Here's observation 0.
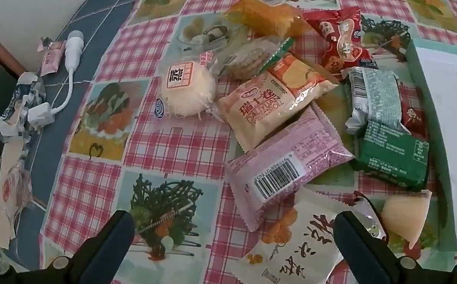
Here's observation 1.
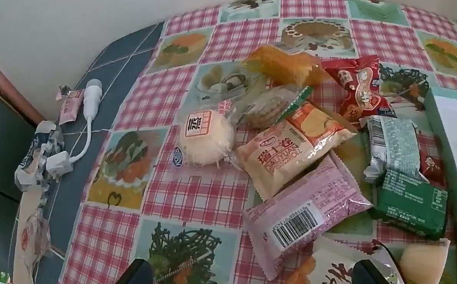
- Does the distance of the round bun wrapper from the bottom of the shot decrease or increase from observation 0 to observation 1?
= decrease
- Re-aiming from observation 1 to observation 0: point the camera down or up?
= down
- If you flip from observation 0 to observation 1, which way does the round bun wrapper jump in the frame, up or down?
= down
